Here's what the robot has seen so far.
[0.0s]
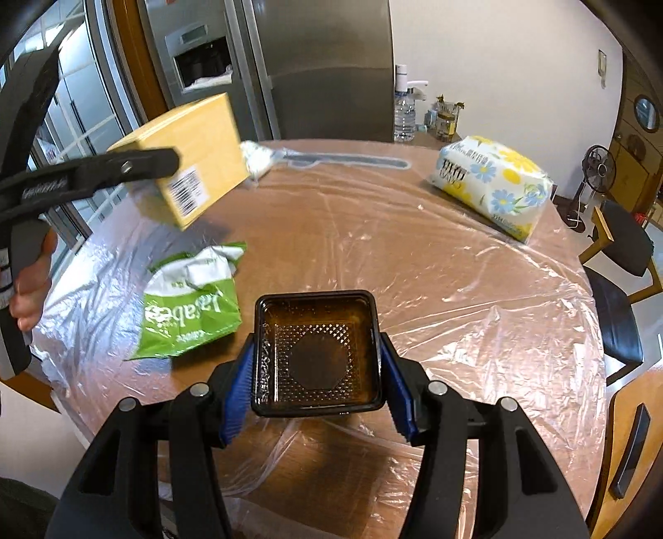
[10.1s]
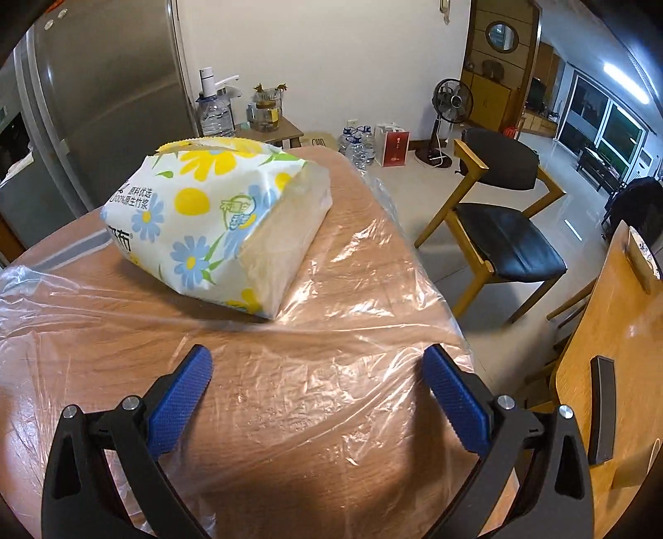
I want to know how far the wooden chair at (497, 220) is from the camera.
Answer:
Seen from the camera, the wooden chair at (497, 220) lies at a depth of 80.6 cm.
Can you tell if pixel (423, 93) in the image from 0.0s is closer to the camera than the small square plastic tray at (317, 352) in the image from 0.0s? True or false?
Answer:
False.
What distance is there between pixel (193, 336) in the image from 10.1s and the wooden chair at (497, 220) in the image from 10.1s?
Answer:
The estimated distance from the wooden chair at (497, 220) in the image from 10.1s to pixel (193, 336) in the image from 10.1s is 106.1 cm.
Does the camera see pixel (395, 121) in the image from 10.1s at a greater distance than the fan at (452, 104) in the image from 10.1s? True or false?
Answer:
True.
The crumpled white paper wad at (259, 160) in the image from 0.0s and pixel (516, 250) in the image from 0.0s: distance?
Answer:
Taking depth into account, the crumpled white paper wad at (259, 160) in the image from 0.0s and pixel (516, 250) in the image from 0.0s are 30.5 cm apart.
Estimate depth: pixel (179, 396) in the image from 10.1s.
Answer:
Pixel (179, 396) in the image from 10.1s is at a depth of 7.7 cm.
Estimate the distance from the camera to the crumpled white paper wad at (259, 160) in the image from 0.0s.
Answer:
As far as I can tell, the crumpled white paper wad at (259, 160) in the image from 0.0s is 28.9 cm from the camera.
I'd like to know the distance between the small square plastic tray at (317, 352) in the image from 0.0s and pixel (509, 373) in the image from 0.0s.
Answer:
A string stretched from the small square plastic tray at (317, 352) in the image from 0.0s to pixel (509, 373) in the image from 0.0s would measure 13.5 cm.
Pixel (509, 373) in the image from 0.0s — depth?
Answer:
Pixel (509, 373) in the image from 0.0s sits 12.9 cm from the camera.
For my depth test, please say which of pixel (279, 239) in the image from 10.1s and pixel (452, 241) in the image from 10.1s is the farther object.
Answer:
Comparing pixel (452, 241) in the image from 10.1s and pixel (279, 239) in the image from 10.1s, the more distant object is pixel (452, 241) in the image from 10.1s.
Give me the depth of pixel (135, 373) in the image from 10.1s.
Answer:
The distance between the lens and pixel (135, 373) in the image from 10.1s is 10.4 cm.
